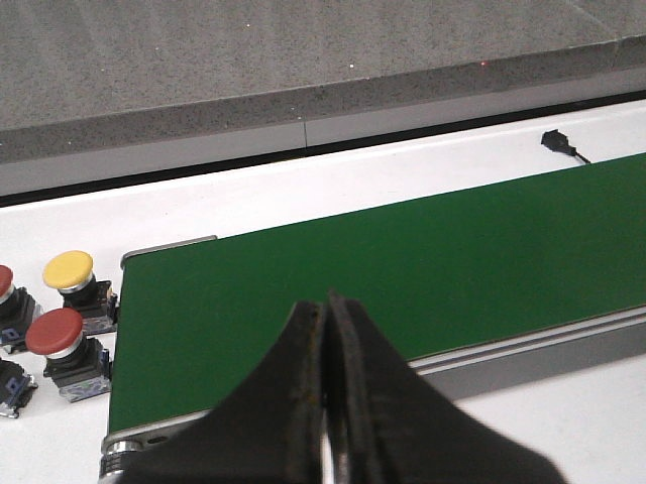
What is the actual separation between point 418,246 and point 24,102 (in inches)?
18.04

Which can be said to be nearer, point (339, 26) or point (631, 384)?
point (631, 384)

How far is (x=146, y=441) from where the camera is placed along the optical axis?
0.30 metres

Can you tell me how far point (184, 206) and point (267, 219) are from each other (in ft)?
0.33

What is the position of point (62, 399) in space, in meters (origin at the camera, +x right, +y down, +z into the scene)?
(-0.207, 0.143, 0.395)

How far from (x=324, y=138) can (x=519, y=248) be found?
0.948ft

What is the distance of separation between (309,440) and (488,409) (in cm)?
34.2

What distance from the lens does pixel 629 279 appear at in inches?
14.08

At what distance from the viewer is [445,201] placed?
432 millimetres

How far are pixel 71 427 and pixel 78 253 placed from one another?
0.437 ft

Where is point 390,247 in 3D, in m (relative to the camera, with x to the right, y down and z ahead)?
(0.053, 0.023, 0.397)

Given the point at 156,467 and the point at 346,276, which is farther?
the point at 346,276

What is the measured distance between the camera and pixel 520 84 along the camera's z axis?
1.931 ft

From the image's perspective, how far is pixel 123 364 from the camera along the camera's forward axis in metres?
0.34

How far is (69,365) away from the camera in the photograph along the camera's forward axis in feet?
1.19

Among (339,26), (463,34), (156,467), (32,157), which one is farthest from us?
(339,26)

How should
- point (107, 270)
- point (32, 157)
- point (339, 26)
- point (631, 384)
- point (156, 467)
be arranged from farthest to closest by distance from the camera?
1. point (339, 26)
2. point (32, 157)
3. point (107, 270)
4. point (631, 384)
5. point (156, 467)

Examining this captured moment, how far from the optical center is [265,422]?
0.07 metres

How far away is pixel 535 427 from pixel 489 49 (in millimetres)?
406

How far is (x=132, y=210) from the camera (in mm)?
556

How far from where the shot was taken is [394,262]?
0.39 meters

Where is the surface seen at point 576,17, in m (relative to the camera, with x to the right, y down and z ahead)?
(0.314, -0.251, 0.619)

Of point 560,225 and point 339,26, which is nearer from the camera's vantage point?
point 560,225
